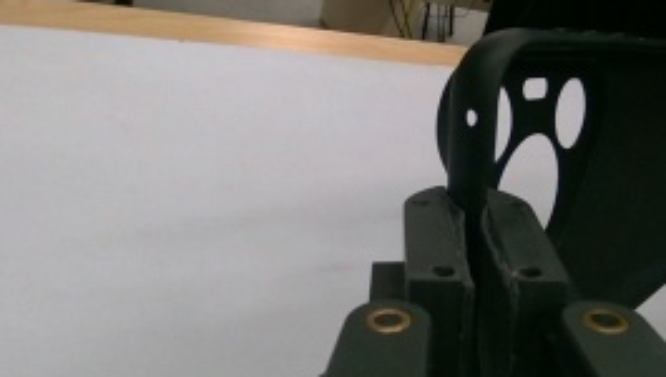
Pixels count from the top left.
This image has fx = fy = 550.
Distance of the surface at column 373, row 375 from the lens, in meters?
0.062 m
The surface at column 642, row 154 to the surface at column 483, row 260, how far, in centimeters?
8.6 cm
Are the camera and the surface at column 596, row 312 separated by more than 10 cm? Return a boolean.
false
